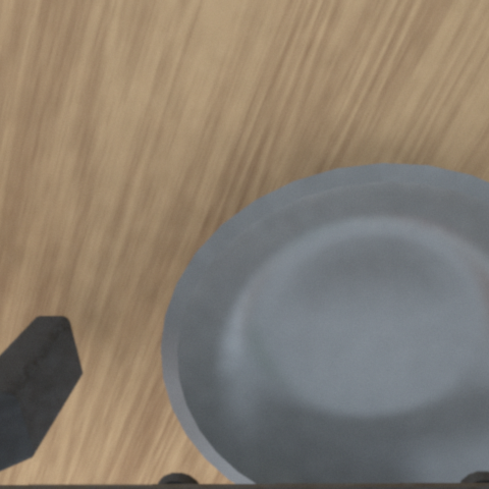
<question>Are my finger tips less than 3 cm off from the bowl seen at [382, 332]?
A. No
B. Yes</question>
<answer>B</answer>
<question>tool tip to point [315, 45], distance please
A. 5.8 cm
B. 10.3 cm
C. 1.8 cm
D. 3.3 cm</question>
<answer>A</answer>
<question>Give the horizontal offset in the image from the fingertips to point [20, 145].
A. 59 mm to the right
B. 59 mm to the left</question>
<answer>B</answer>
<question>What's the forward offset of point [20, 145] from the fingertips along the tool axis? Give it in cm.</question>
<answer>0.9 cm</answer>
